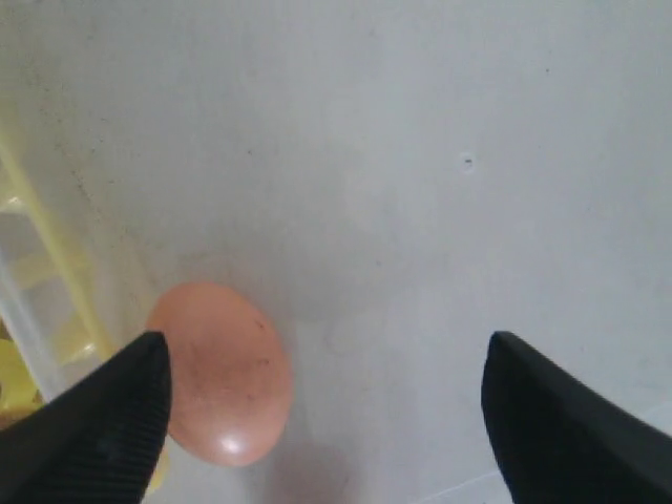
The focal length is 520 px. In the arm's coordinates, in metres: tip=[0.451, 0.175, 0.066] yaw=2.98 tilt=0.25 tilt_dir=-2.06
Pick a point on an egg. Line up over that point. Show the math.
Egg: pixel (227, 378)
Where the gripper would land: (315, 301)
Offset right in the picture ~ -0.026 m
Offset up in the picture ~ -0.010 m
Picture right, in the arm's axes = (cos(yaw), sin(yaw)) = (cos(2.98), sin(2.98)) = (-0.987, 0.161)
Picture up, in the arm's axes = (-sin(yaw), cos(yaw)) = (-0.161, -0.987)
Move = offset right * picture right + offset up * picture up = -0.026 * (-0.987, 0.161) + (-0.010) * (-0.161, -0.987) = (0.027, 0.006) m
Goal = tip + move = (0.451, 0.175) + (0.027, 0.006) = (0.478, 0.181) m
Distance to move = sqrt(0.027**2 + 0.006**2) = 0.028 m
Lined up to begin with (within 0.02 m)? 0.028 >= 0.02, so no
